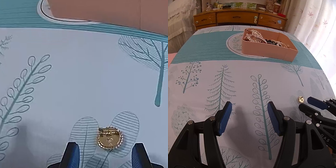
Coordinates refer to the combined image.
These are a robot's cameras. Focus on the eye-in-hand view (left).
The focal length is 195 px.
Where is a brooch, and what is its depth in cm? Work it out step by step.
Pixel: (110, 138)
Opposite edges: (96, 138), (122, 138)
Apparent span = 122 - 96 = 26 px
Physical span ~ 1.9 cm
Depth = focal length * physical span / apparent span = 195 * 1.9 / 26 = 14.2 cm
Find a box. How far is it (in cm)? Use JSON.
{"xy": [109, 8], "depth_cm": 20.8}
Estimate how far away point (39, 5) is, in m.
0.28
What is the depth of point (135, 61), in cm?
18.5
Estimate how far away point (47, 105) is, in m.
0.17
